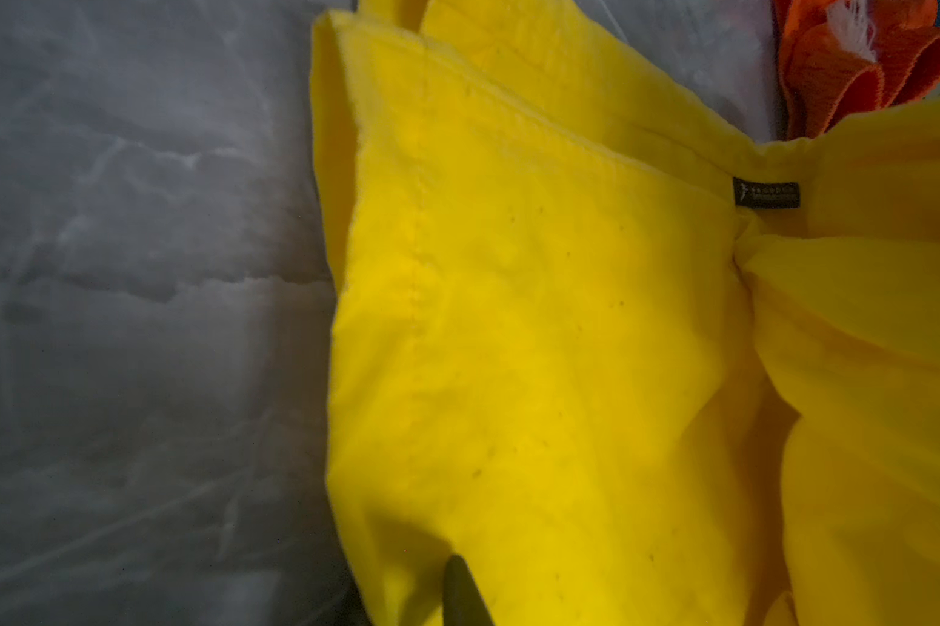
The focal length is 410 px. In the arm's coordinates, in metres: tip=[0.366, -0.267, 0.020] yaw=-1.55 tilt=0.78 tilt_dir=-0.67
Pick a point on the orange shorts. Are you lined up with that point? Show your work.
Orange shorts: pixel (862, 62)
Spot straight below the gripper: (410, 583)
Gap right in the picture ≈ 0.288 m
Gap up in the picture ≈ 0.219 m
Picture right, in the arm's axes = (cos(yaw), sin(yaw)) = (cos(-1.55), sin(-1.55)) = (0.021, -1.000)
Picture up, in the arm's axes = (-sin(yaw), cos(yaw)) = (1.000, 0.021)
Move = gap right * picture right + gap up * picture up = 0.288 * (0.021, -1.000) + 0.219 * (1.000, 0.021) = (0.225, -0.283) m
Goal = tip + move = (0.366, -0.267) + (0.225, -0.283) = (0.591, -0.550) m
Distance to move = sqrt(0.225^2 + (-0.283)^2) = 0.362 m
Lined up (within 0.02 m)? 0.362 >= 0.02, so no
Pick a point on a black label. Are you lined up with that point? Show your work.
Black label: pixel (767, 194)
Spot straight below the gripper: (410, 583)
Gap right in the picture ≈ 0.201 m
Gap up in the picture ≈ 0.132 m
Picture right, in the arm's axes = (cos(yaw), sin(yaw)) = (cos(-1.55), sin(-1.55)) = (0.021, -1.000)
Picture up, in the arm's axes = (-sin(yaw), cos(yaw)) = (1.000, 0.021)
Move = gap right * picture right + gap up * picture up = 0.201 * (0.021, -1.000) + 0.132 * (1.000, 0.021) = (0.136, -0.198) m
Goal = tip + move = (0.366, -0.267) + (0.136, -0.198) = (0.502, -0.465) m
Distance to move = sqrt(0.136^2 + (-0.198)^2) = 0.240 m
Lined up (within 0.02 m)? 0.240 >= 0.02, so no
